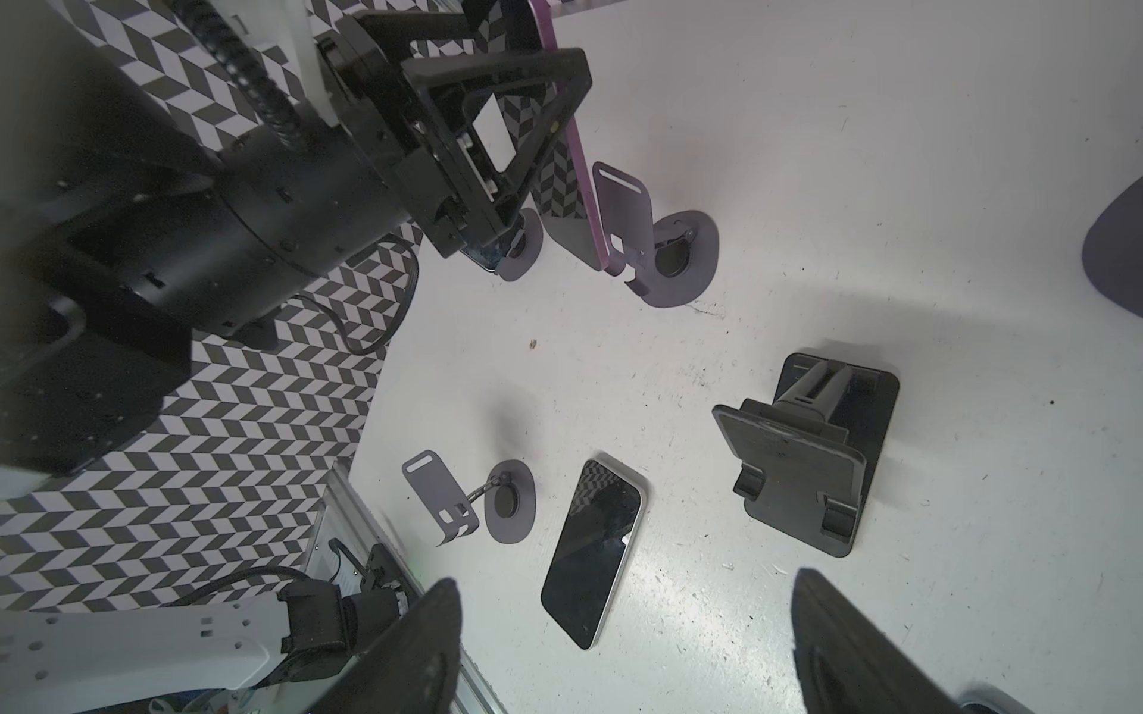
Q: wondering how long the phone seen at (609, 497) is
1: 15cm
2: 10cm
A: 1
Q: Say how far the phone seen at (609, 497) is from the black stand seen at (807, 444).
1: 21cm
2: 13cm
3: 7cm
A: 1
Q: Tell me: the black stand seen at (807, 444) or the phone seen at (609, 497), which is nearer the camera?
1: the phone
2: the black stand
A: 2
